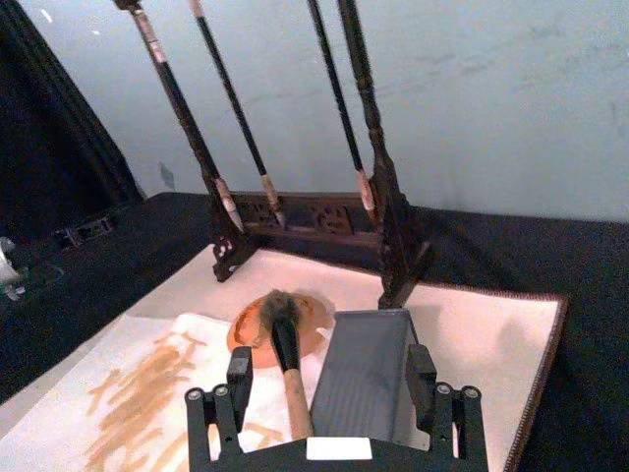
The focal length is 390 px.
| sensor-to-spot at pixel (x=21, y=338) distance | 592 mm |
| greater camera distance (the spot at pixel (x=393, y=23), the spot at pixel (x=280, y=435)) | the spot at pixel (x=393, y=23) |
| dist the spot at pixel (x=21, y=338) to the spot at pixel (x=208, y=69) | 520 mm |
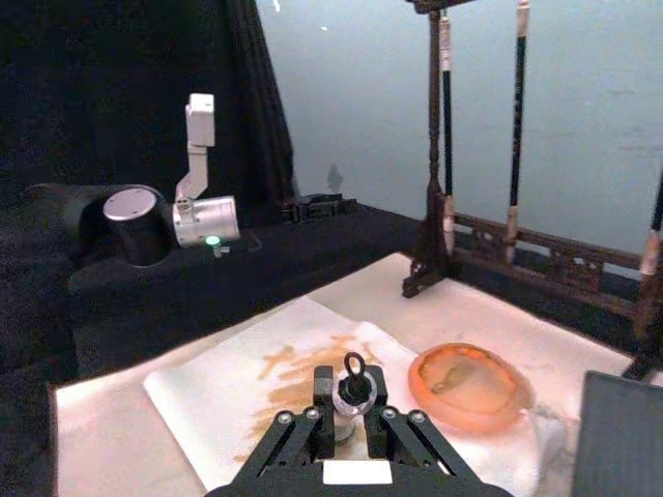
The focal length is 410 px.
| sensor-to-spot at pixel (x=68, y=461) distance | 374 mm |
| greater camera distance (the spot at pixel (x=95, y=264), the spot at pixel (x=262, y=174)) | the spot at pixel (x=262, y=174) |
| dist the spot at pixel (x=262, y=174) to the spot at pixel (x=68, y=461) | 875 mm |
